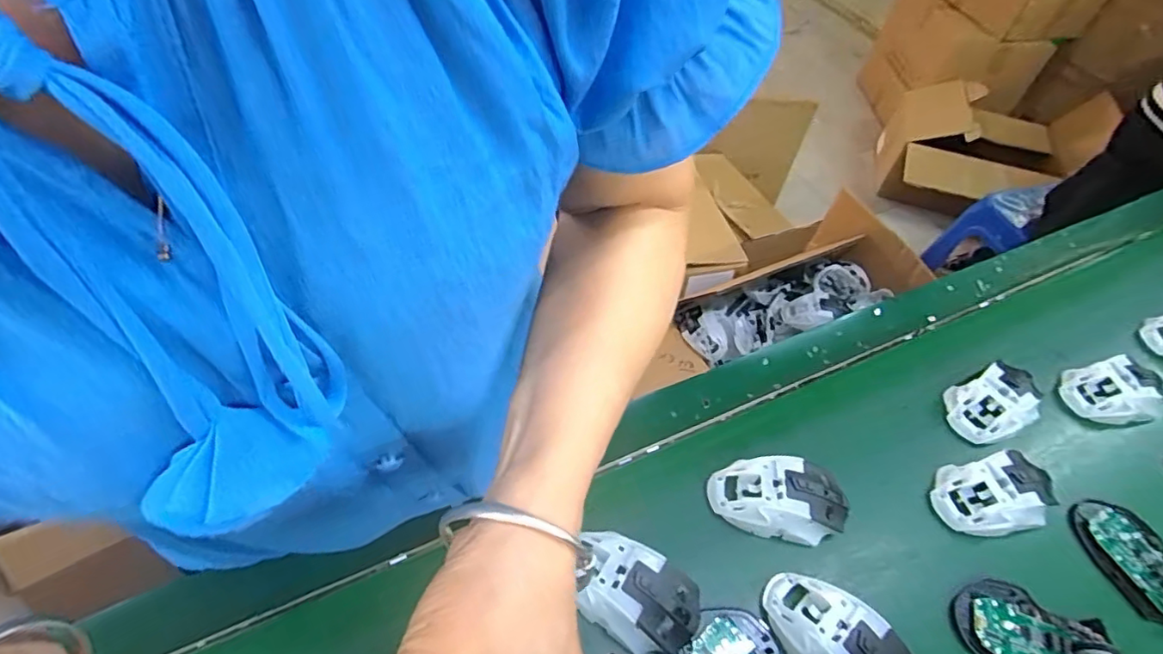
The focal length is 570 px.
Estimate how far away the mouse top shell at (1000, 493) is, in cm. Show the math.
Edges: (927, 497), (1054, 497)
Physical span ≈ 11.3 cm
Span in the image = 1054 − 927 = 127 px
Depth = focal length × physical span / span in the image = 570 × 11.3 / 127 = 50.7 cm
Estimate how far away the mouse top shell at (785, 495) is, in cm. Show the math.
Edges: (705, 482), (849, 510)
Physical span ≈ 12.6 cm
Span in the image = √((849 − 705)² + (510 − 482)²) = 147 px
Depth = focal length × physical span / span in the image = 570 × 12.6 / 147 = 48.9 cm
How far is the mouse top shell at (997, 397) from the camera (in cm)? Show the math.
Edges: (949, 426), (1032, 379)
Physical span ≈ 9.5 cm
Span in the image = √((1032 − 949)² + (426 − 379)²) = 95 px
Depth = focal length × physical span / span in the image = 570 × 9.5 / 95 = 57.0 cm
